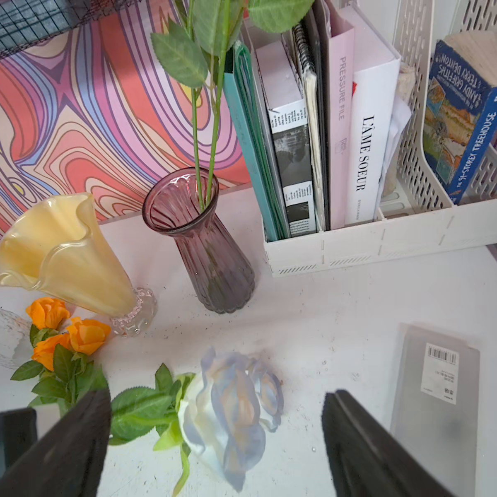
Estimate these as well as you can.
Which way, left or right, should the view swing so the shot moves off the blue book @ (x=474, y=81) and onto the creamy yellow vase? Left.
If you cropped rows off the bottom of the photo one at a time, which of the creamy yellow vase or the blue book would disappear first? The creamy yellow vase.
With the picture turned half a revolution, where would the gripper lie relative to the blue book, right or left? Right.
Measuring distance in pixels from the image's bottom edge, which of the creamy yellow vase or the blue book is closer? The creamy yellow vase.
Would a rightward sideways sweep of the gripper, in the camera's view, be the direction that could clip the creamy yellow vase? No.
